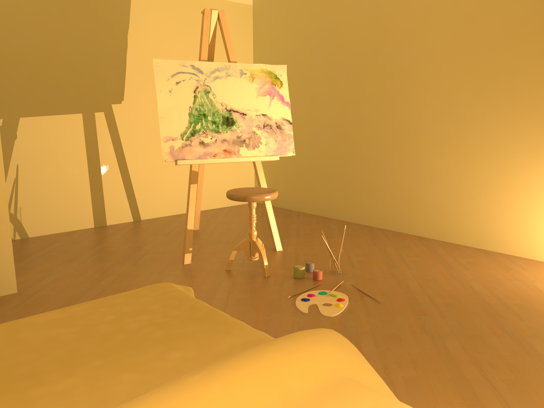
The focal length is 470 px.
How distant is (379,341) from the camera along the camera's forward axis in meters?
2.20

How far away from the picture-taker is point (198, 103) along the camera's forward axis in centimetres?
340

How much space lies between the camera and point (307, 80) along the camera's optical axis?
492cm

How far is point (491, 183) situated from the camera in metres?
3.61

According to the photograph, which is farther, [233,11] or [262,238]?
[233,11]

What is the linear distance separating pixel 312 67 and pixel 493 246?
247 cm

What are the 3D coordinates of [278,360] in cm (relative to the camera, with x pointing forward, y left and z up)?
(109, -1, -36)

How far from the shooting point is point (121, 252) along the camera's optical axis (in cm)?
370

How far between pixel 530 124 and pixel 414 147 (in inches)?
37.3

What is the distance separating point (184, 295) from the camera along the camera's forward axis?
1.64m

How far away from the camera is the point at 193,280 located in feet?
9.96

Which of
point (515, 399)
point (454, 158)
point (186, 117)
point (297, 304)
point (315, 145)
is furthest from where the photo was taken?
point (315, 145)

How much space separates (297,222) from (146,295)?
3121mm

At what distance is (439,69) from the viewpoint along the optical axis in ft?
12.5

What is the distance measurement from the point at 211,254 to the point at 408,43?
2409mm

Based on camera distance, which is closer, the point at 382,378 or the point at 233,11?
the point at 382,378

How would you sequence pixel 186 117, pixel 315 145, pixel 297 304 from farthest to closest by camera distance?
pixel 315 145
pixel 186 117
pixel 297 304

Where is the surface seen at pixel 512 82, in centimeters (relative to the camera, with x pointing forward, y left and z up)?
(341, -174, 88)

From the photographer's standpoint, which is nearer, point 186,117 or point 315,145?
point 186,117

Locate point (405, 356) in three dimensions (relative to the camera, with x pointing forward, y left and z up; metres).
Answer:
(2.07, -0.58, -0.67)

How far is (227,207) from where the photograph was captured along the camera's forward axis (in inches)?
216

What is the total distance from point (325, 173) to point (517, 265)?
6.90 ft

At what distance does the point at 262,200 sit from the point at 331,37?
235cm
